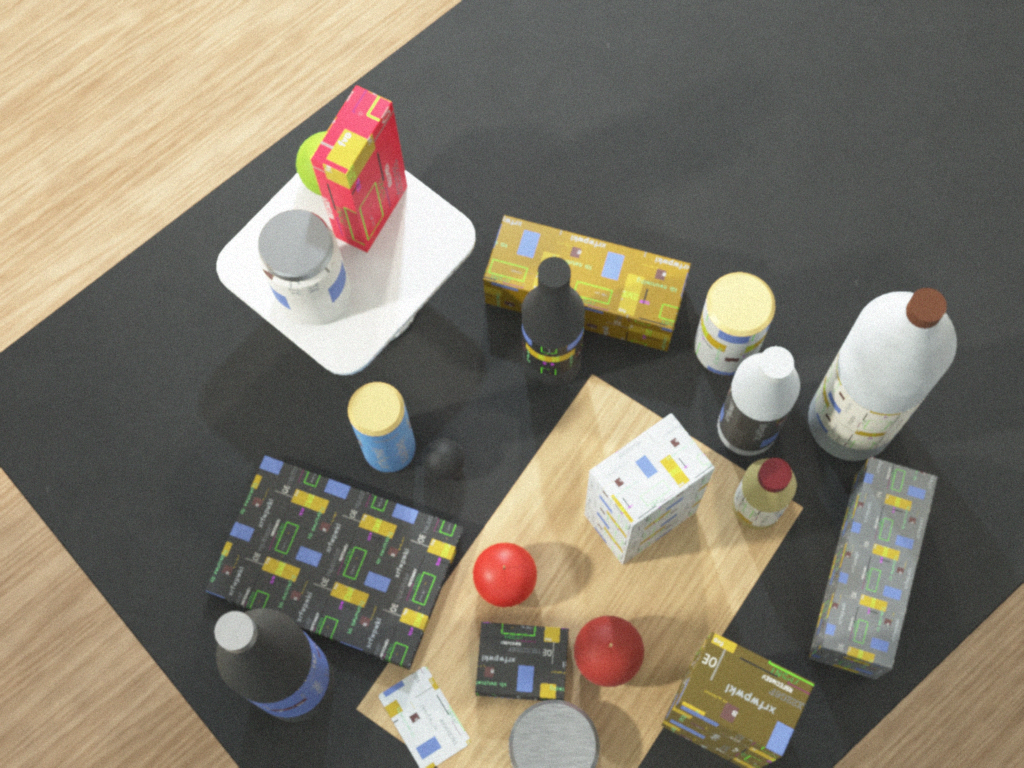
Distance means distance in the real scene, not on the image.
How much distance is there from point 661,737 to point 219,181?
4.606 feet

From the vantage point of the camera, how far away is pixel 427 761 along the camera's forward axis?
138.6 centimetres

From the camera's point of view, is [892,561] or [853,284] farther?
[853,284]

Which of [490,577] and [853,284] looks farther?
[853,284]

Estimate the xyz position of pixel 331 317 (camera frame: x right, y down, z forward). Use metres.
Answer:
(-0.174, -0.064, 1.405)

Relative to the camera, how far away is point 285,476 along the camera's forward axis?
1.461 meters

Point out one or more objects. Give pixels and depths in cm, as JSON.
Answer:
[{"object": "book", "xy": [336, 561], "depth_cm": 143.2}]

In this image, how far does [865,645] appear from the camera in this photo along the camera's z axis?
4.405ft

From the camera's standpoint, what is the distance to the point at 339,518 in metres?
1.446

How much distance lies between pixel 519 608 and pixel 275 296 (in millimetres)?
385

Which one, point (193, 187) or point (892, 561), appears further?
point (193, 187)

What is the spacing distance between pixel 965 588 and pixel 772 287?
363mm

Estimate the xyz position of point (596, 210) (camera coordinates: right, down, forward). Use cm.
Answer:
(9.1, -18.7, 157.0)

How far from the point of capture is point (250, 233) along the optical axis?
144.9 cm

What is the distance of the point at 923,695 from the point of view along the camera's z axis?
7.056 feet

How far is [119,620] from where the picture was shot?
2208mm

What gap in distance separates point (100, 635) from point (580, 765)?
1094mm

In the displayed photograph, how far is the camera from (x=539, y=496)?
4.818 feet
